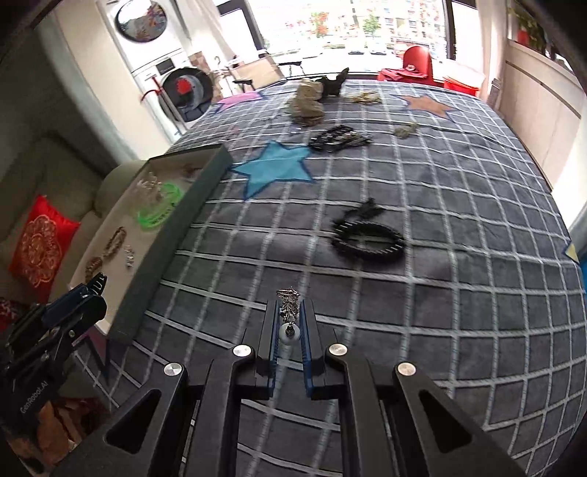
**Question:** How far away does point (136, 326) sit from the point where this was shot?
[a] 9 centimetres
[b] 13 centimetres
[c] 6 centimetres
[d] 20 centimetres
**Answer:** [d]

**Question:** Depth to point (237, 275), please.
[a] 37 centimetres
[b] 20 centimetres
[c] 65 centimetres
**Answer:** [b]

**Question:** Given 8 centimetres, is point (326, 257) nearer the camera than that?
[a] No
[b] Yes
**Answer:** [a]

**Question:** What's the length of the vector from point (446, 102) to point (382, 357)?
[a] 34 centimetres
[b] 23 centimetres
[c] 51 centimetres
**Answer:** [c]

**Question:** What's the distance to point (157, 279) from the camera position?
[a] 37 centimetres
[b] 60 centimetres
[c] 22 centimetres
**Answer:** [c]

**Question:** Point (441, 303) and point (446, 102): which is further from the camera?
[a] point (446, 102)
[b] point (441, 303)
**Answer:** [a]

**Question:** depth from camera for point (382, 357)
[a] 7 centimetres
[b] 14 centimetres
[c] 20 centimetres
[d] 9 centimetres
**Answer:** [b]

